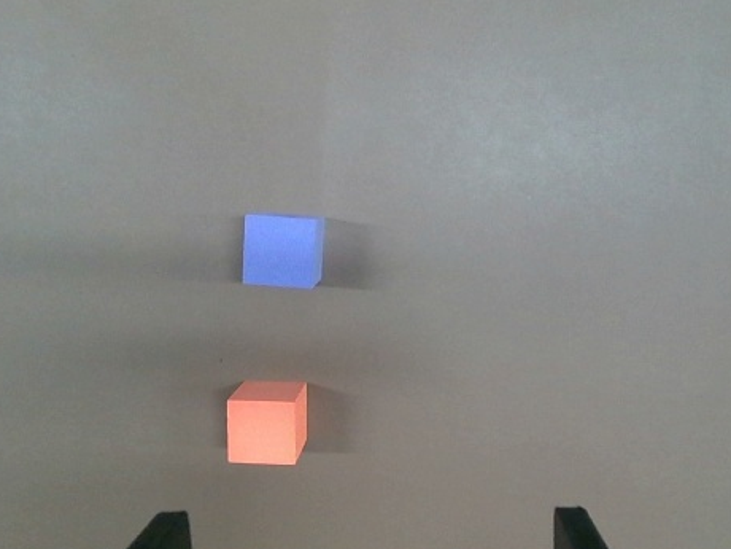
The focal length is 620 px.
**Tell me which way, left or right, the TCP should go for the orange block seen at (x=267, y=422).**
Left.

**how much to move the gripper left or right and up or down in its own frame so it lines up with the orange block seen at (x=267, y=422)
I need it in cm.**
Left 11.8 centimetres and down 10.0 centimetres.

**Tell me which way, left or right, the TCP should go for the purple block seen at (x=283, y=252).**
Left.

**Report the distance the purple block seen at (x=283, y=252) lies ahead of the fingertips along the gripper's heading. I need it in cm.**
37.2 centimetres.

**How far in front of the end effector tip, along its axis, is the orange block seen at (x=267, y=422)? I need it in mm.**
385 millimetres.

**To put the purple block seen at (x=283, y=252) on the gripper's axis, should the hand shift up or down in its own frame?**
Up.

